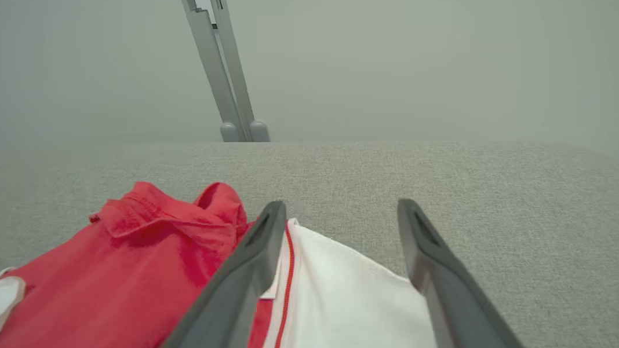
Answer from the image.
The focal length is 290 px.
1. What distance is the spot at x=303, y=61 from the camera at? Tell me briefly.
About 0.572 m from the camera.
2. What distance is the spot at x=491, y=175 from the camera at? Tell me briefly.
About 0.266 m from the camera.
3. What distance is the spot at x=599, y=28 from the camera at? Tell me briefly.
About 0.461 m from the camera.
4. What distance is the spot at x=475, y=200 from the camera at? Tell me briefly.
About 0.238 m from the camera.
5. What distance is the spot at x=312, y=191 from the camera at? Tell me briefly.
About 0.265 m from the camera.
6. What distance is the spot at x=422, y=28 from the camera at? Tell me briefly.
About 0.508 m from the camera.
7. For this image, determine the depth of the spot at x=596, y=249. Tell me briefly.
0.190 m or so.
